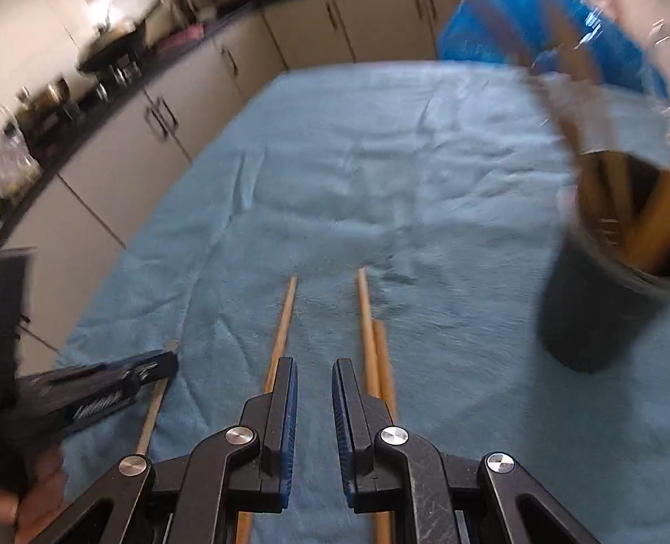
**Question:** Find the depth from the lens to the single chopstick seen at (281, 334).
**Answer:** 0.231 m.

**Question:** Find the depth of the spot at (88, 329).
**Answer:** 0.290 m.

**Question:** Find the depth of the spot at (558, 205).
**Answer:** 0.229 m.

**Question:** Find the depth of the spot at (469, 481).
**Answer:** 0.065 m.

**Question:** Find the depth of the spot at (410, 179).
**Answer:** 0.288 m.

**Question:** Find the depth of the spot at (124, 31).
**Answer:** 0.836 m.

